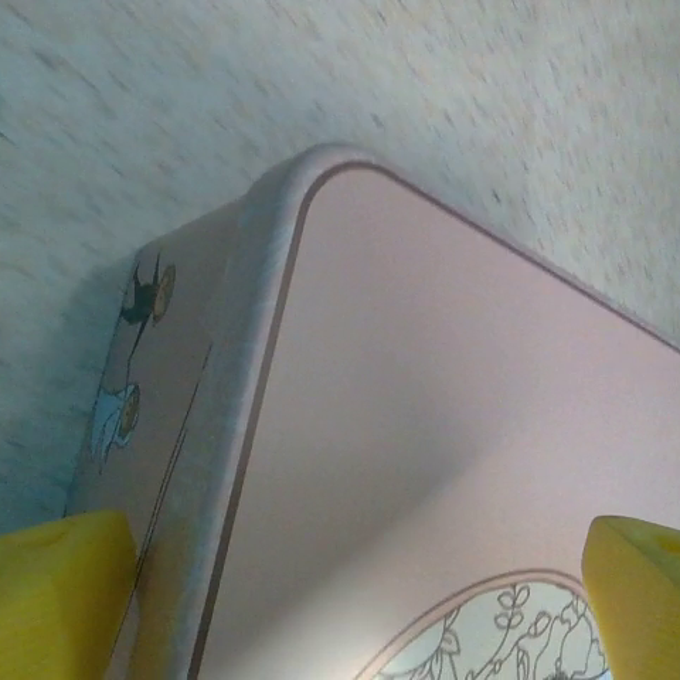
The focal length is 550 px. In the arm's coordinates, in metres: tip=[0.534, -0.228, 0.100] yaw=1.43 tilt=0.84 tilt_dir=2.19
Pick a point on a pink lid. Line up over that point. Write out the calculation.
Pink lid: pixel (463, 425)
Spot straight below the gripper: (357, 541)
Error right in the picture: about 0.022 m
Error up in the picture: about 0.018 m
Picture right, in the arm's axes = (cos(yaw), sin(yaw)) = (cos(1.43), sin(1.43)) = (0.140, 0.990)
Picture up, in the arm's axes = (-sin(yaw), cos(yaw)) = (-0.990, 0.140)
Move = error right * picture right + error up * picture up = 0.022 * (0.140, 0.990) + 0.018 * (-0.990, 0.140) = (-0.015, 0.024) m
Target = tip + move = (0.534, -0.228) + (-0.015, 0.024) = (0.519, -0.204) m
Length of the move = sqrt((-0.015)^2 + 0.024^2) = 0.028 m
Lined up before moving (within 0.02 m)? 0.028 >= 0.02, so no
